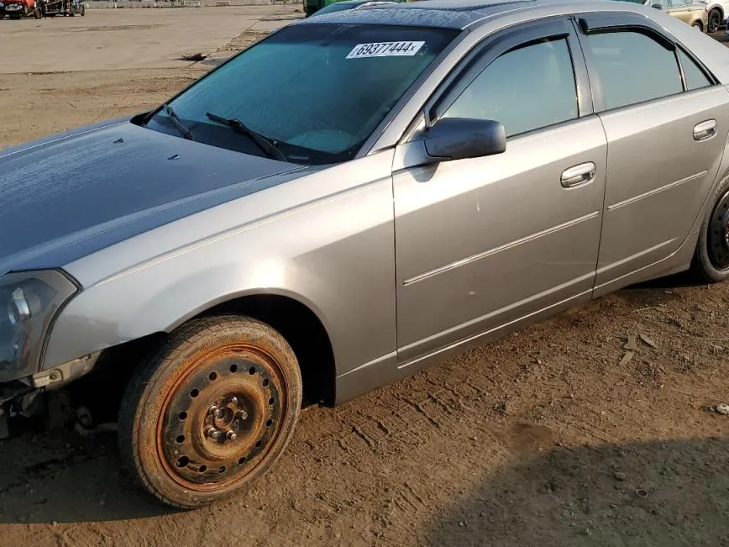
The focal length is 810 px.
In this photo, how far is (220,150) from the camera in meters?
3.25

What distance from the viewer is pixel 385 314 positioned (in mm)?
3033

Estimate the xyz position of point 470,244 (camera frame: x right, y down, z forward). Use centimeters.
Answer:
(42, -11, 321)

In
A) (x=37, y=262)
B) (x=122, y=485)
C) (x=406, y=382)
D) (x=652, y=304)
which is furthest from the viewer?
(x=652, y=304)

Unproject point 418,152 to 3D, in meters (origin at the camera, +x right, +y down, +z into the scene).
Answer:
(0.20, -0.46, 3.05)

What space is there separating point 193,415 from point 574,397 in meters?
1.77

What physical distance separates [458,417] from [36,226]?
1842 millimetres

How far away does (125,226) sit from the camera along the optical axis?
2618 mm

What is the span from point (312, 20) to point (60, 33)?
109 ft

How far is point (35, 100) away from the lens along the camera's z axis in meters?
12.9

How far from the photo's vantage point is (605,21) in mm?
3930

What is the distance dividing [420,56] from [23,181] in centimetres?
171

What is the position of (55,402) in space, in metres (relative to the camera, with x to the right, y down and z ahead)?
(-1.00, 0.41, 2.58)

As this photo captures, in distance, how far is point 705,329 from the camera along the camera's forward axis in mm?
4254

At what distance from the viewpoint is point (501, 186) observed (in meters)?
3.26

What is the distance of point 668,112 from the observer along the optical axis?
3995 mm

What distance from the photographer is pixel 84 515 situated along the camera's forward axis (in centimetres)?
279

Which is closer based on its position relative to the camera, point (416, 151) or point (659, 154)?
point (416, 151)

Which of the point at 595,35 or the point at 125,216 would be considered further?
the point at 595,35

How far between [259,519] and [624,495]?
4.20ft

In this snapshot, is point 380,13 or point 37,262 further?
point 380,13

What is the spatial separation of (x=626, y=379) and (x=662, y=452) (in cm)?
62

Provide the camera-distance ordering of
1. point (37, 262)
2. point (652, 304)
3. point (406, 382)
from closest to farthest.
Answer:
point (37, 262) < point (406, 382) < point (652, 304)
